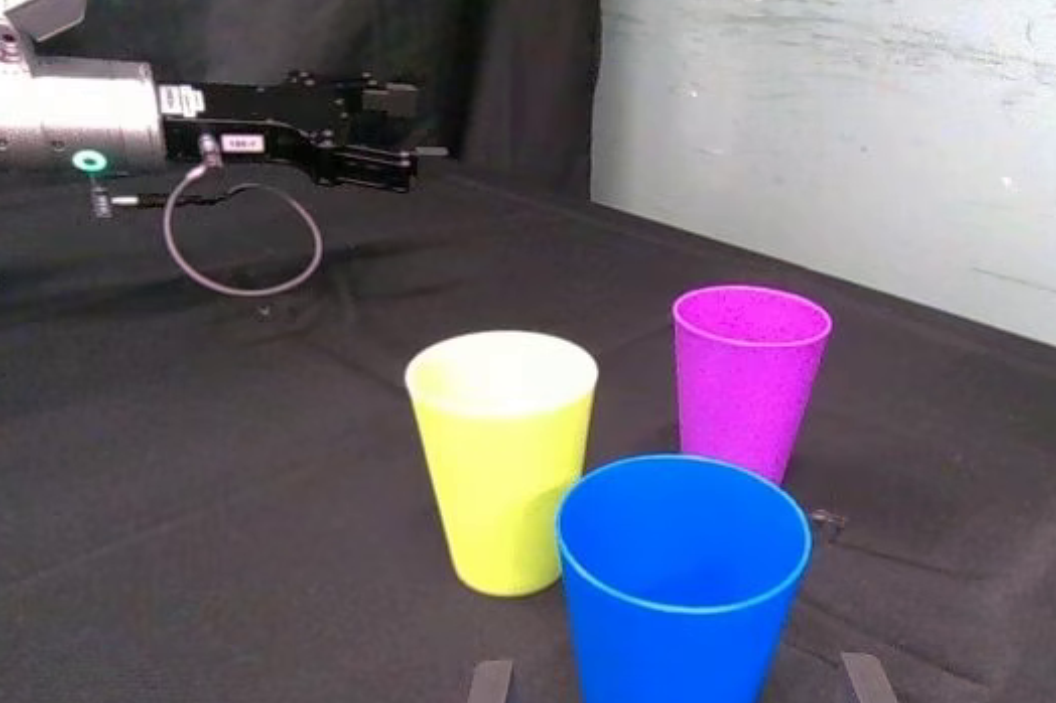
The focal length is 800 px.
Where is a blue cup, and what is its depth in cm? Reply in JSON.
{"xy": [684, 548], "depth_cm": 23.7}
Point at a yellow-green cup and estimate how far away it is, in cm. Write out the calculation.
Pixel: (468, 389)
Edge pixels: (466, 582), (509, 330)
Size in the image = √((509 - 466)² + (582 - 330)²) = 256 px
Real size ≈ 9.4 cm
Distance = focal length · real size / size in the image = 800 · 9.4 / 256 = 29.4 cm
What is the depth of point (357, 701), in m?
0.25
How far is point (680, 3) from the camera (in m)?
0.94
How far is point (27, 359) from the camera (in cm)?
44.0
